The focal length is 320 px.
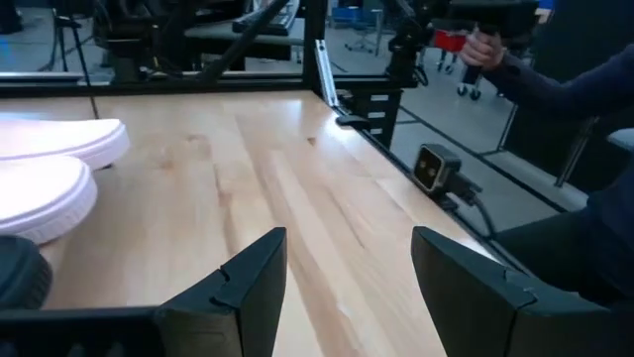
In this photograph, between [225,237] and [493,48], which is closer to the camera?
[225,237]

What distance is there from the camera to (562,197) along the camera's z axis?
6.937 feet

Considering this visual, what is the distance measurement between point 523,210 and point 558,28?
3.925 ft

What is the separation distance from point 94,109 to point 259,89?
0.308 metres

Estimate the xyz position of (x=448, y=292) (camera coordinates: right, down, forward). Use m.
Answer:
(0.033, 0.028, 0.081)

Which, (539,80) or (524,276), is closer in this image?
(524,276)

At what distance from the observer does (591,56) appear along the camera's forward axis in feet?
6.104

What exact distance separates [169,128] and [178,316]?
0.517m

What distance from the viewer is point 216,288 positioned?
0.214ft

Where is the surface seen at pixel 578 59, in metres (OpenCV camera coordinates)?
(1.580, -0.744, 1.939)

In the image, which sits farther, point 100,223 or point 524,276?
point 100,223

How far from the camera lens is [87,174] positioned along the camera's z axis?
0.786 feet

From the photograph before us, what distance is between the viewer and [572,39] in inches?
77.15

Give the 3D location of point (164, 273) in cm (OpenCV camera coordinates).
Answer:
(-12.5, 7.4, 25.8)

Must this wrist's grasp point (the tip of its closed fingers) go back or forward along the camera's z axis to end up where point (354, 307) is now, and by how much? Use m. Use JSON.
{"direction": "forward", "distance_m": 0.135}

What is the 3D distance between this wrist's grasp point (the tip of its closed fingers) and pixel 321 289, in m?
0.162

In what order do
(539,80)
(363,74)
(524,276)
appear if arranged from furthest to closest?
1. (363,74)
2. (539,80)
3. (524,276)

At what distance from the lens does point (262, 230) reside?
312 mm

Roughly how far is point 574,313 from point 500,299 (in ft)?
0.052

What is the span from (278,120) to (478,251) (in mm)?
383

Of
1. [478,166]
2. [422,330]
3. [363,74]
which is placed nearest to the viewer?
[422,330]

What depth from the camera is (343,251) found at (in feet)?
0.973

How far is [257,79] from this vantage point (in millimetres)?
706

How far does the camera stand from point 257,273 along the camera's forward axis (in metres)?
0.072

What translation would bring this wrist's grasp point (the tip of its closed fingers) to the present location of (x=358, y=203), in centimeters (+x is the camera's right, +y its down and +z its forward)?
(3.3, 0.6, 25.4)

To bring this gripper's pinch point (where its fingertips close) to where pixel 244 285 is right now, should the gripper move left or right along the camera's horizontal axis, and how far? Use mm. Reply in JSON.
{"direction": "left", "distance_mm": 26}

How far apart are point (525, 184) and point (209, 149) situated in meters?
2.382
